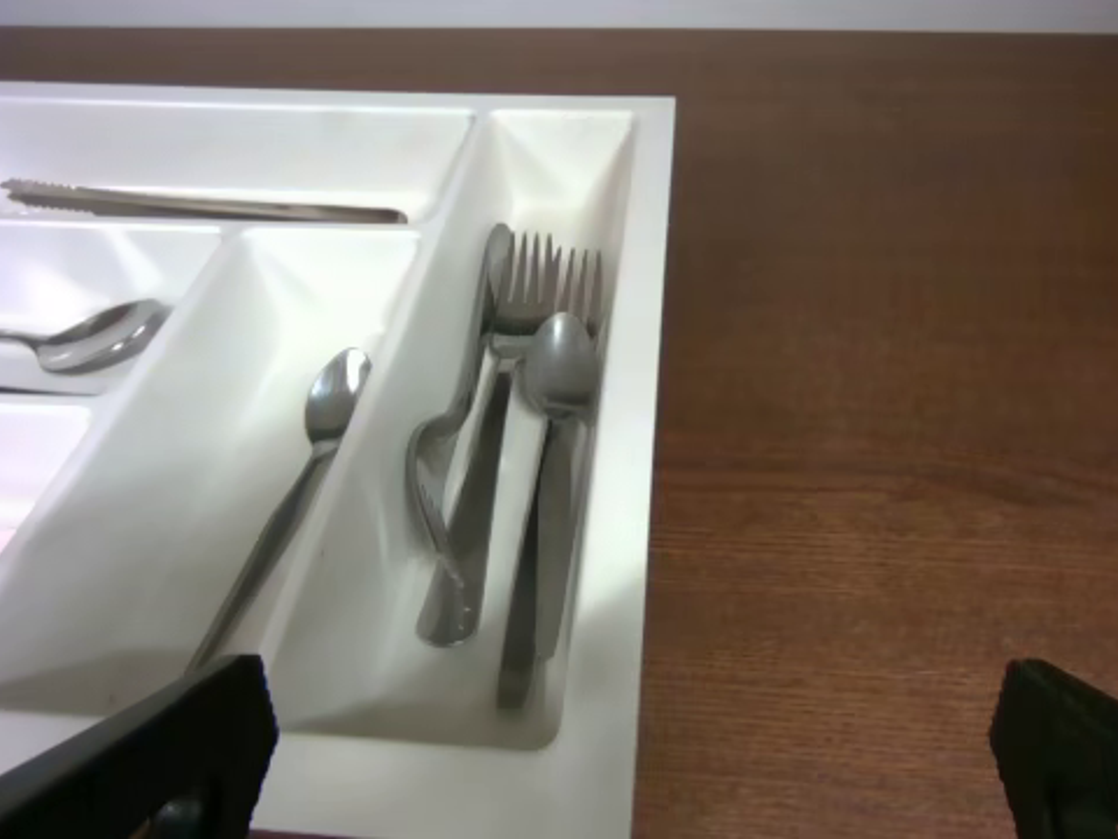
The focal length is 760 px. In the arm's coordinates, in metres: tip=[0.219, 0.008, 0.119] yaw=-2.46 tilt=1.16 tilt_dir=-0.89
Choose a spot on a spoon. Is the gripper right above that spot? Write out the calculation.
Spoon: at (557, 371)
Spot straight below the gripper: below the picture
Gap right in the picture ≈ -0.027 m
Gap up in the picture ≈ 0.171 m
Picture right, in the arm's axes = (cos(yaw), sin(yaw)) = (cos(-2.46), sin(-2.46)) = (-0.777, -0.630)
Picture up, in the arm's axes = (-sin(yaw), cos(yaw)) = (0.630, -0.777)
Move = gap right × picture right + gap up × picture up = -0.027 × (-0.777, -0.630) + 0.171 × (0.630, -0.777) = (0.129, -0.116) m
Target = tip + move = (0.219, 0.008) + (0.129, -0.116) = (0.348, -0.108) m
Length of the move = √(0.129² + (-0.116)²) = 0.173 m
Lined up (within 0.02 m)? 0.173 ≥ 0.02, so no
